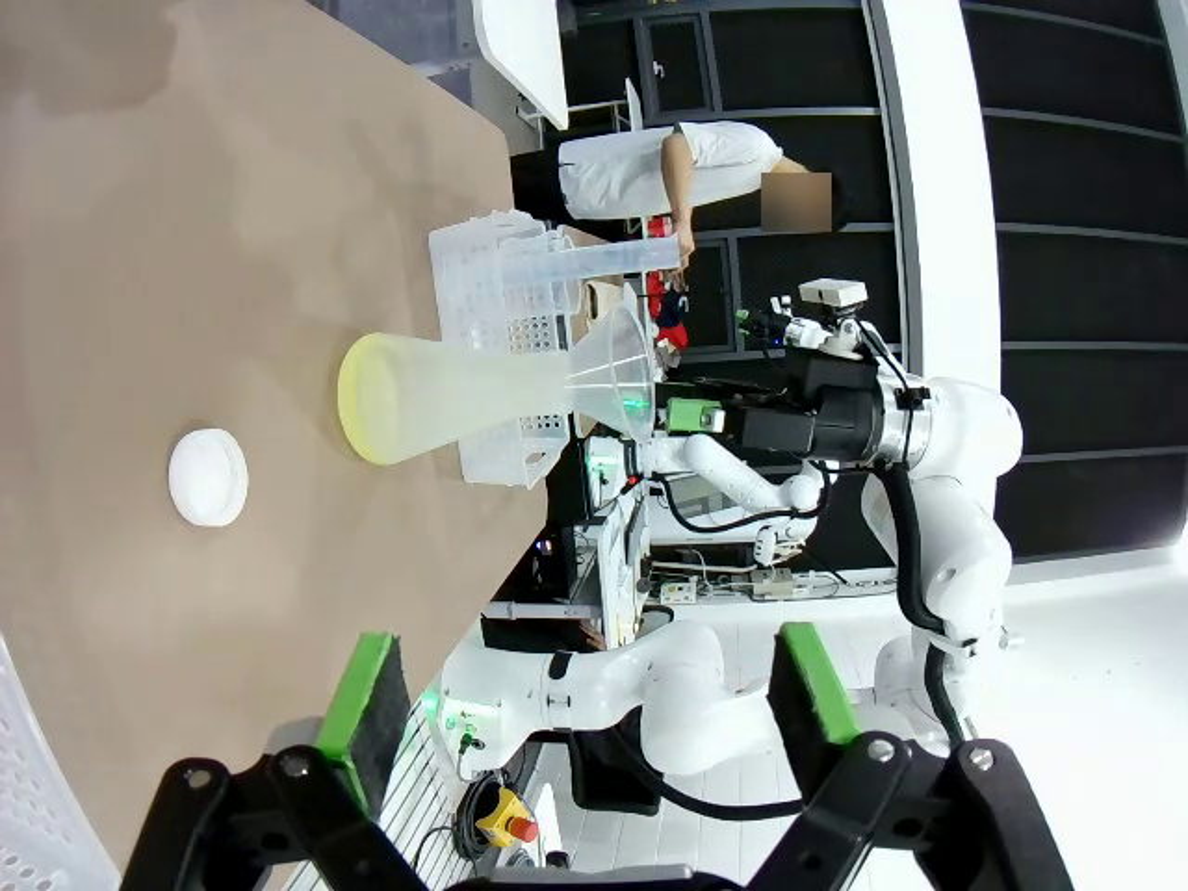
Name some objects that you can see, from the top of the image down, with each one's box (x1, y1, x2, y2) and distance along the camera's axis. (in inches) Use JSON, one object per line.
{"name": "white plastic basket", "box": [429, 212, 581, 488], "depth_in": 25.5}
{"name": "clear plastic funnel", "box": [501, 236, 679, 286], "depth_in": 26.4}
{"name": "white round lid", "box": [169, 429, 249, 527], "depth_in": 12.7}
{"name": "red emergency stop button", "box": [507, 817, 538, 843], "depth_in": 37.4}

